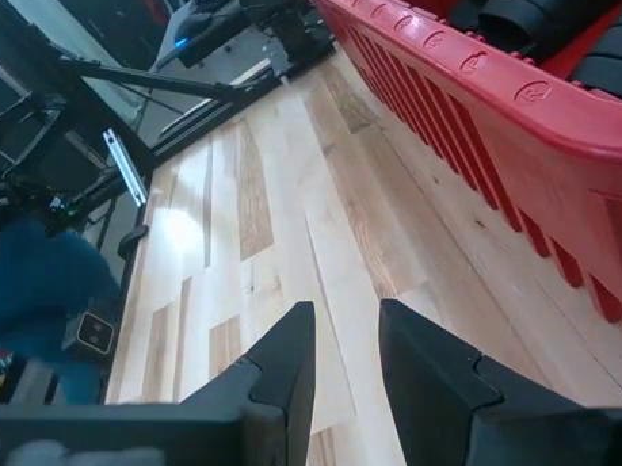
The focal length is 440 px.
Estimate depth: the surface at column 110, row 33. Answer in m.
4.202 m
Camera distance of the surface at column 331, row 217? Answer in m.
0.466 m
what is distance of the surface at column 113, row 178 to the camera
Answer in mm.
878 mm
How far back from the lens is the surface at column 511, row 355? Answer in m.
0.276 m
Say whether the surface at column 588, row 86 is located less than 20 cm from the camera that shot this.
no
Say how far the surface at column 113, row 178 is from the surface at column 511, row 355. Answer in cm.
81.8 cm
